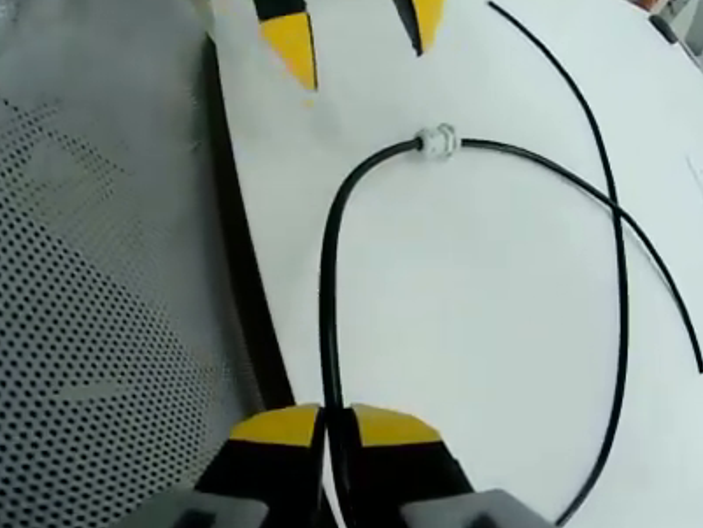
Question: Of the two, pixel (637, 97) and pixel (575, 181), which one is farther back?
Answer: pixel (637, 97)

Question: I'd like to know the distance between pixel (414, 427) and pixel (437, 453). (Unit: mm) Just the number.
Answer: 15

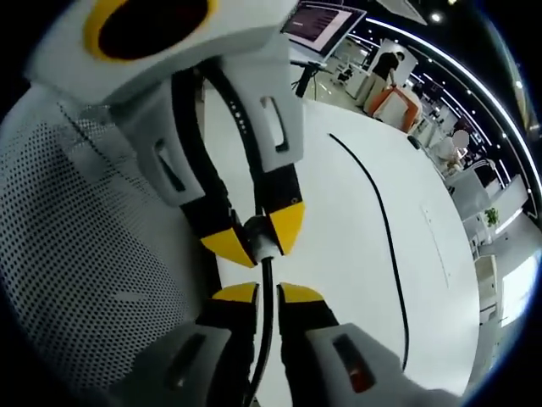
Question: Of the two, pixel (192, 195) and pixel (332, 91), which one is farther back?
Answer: pixel (332, 91)

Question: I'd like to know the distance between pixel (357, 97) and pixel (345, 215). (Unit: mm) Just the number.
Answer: 4173

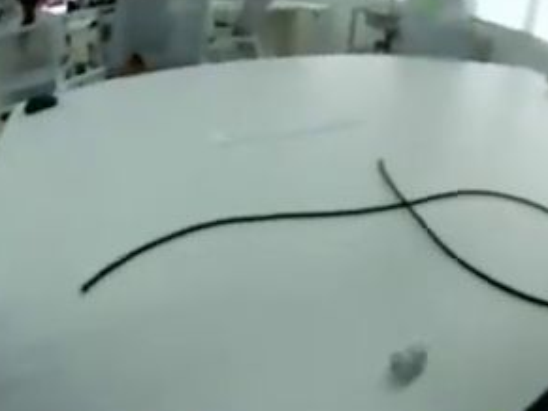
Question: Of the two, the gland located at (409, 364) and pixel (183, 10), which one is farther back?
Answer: pixel (183, 10)

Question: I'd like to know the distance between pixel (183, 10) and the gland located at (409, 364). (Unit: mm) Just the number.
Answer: 1549

